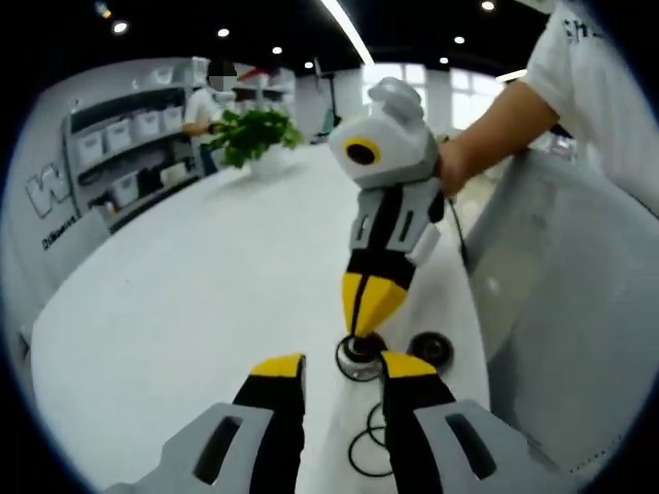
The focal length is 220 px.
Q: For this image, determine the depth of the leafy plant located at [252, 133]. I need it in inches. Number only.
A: 25.3
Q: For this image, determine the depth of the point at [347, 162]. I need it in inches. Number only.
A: 6.5
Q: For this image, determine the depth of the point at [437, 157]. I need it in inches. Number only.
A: 6.8
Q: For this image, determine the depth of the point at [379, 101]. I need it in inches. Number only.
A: 5.2
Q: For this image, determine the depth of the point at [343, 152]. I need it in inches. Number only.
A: 6.2
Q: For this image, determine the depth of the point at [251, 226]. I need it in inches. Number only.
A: 16.9
